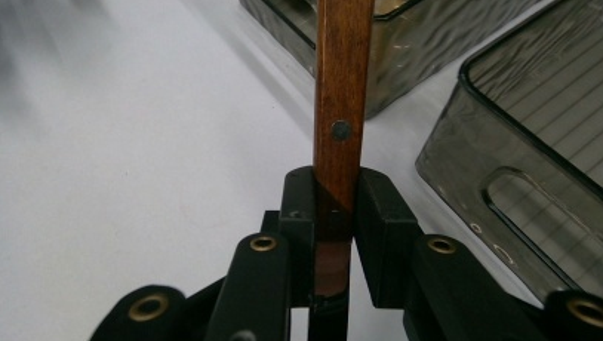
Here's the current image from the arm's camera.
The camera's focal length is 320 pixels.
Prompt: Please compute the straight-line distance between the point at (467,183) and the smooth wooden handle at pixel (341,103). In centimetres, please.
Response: 9.3 cm.

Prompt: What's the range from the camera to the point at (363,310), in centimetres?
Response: 15.4 cm.

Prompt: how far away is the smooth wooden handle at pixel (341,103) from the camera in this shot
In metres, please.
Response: 0.079 m.

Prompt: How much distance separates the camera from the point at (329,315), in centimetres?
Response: 9.2 cm.

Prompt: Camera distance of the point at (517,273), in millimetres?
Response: 151 mm.

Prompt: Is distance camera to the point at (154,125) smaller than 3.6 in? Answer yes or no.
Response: No.

